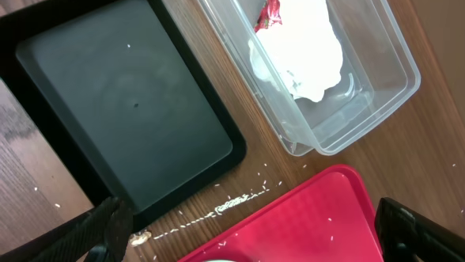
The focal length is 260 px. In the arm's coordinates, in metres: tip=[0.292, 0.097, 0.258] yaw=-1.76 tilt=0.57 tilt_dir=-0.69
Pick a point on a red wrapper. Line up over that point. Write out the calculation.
Red wrapper: at (270, 17)
Going straight down, the gripper lands at: (193, 151)
Gap right in the picture ≈ 0.099 m
Gap up in the picture ≈ 0.188 m
Picture right, in the arm's axes = (cos(yaw), sin(yaw)) = (cos(-1.76), sin(-1.76)) = (-0.188, -0.982)
Picture up, in the arm's axes = (-sin(yaw), cos(yaw)) = (0.982, -0.188)
Move = gap right * picture right + gap up * picture up = 0.099 * (-0.188, -0.982) + 0.188 * (0.982, -0.188) = (0.166, -0.133) m
Target = tip + move = (0.292, 0.097) + (0.166, -0.133) = (0.458, -0.036) m
Distance to move = sqrt(0.166^2 + (-0.133)^2) = 0.213 m
Already lined up (within 0.02 m)? 0.213 >= 0.02, so no
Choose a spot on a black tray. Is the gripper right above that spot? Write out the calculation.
Black tray: at (103, 75)
Going straight down, the gripper lands at: (193, 151)
Gap right in the picture ≈ -0.114 m
Gap up in the picture ≈ 0.096 m
Picture right, in the arm's axes = (cos(yaw), sin(yaw)) = (cos(-1.76), sin(-1.76)) = (-0.188, -0.982)
Picture up, in the arm's axes = (-sin(yaw), cos(yaw)) = (0.982, -0.188)
Move = gap right * picture right + gap up * picture up = -0.114 * (-0.188, -0.982) + 0.096 * (0.982, -0.188) = (0.116, 0.094) m
Target = tip + move = (0.292, 0.097) + (0.116, 0.094) = (0.408, 0.191) m
Distance to move = sqrt(0.116^2 + 0.094^2) = 0.149 m
Lined up (within 0.02 m)? 0.149 >= 0.02, so no
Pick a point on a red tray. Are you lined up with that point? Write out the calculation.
Red tray: at (313, 226)
Going straight down, the gripper lands at: (193, 151)
Gap right in the picture ≈ 0.187 m
Gap up in the picture ≈ -0.122 m
Picture right, in the arm's axes = (cos(yaw), sin(yaw)) = (cos(-1.76), sin(-1.76)) = (-0.188, -0.982)
Picture up, in the arm's axes = (-sin(yaw), cos(yaw)) = (0.982, -0.188)
Move = gap right * picture right + gap up * picture up = 0.187 * (-0.188, -0.982) + (-0.122) * (0.982, -0.188) = (-0.155, -0.161) m
Target = tip + move = (0.292, 0.097) + (-0.155, -0.161) = (0.137, -0.064) m
Distance to move = sqrt((-0.155)^2 + (-0.161)^2) = 0.223 m
Lined up (within 0.02 m)? 0.223 >= 0.02, so no
